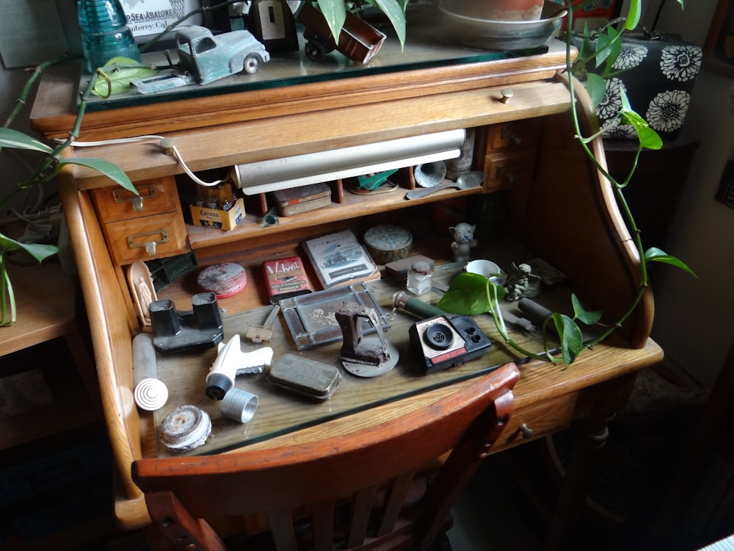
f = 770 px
Q1. I want to know how far the vintage camera at (447, 341) is from the camera. I need it in feet.
A1. Close to 4.0 feet.

Q2. Can you tell how far the flat metal tin box at (305, 376) is from the camera? I need it in feet.
A2. About 3.8 feet.

Q3. Identify the one closer to the camera: the point at (651, 106) or the point at (351, 116).
A3. The closer one is the point at (351, 116).

